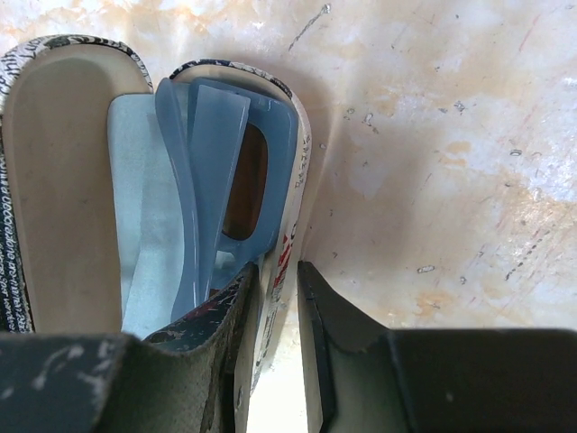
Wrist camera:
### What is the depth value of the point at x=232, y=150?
Approx. 11.2 centimeters

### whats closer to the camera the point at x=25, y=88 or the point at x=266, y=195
The point at x=25, y=88

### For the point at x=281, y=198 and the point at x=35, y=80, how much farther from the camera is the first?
Approx. 3.1 centimeters

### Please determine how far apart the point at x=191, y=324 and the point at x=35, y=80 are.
Approx. 7.7 centimeters

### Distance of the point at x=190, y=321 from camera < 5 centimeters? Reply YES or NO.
NO

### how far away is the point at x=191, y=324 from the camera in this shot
Approx. 8.2 centimeters

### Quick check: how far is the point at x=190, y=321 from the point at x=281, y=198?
Approx. 5.5 centimeters

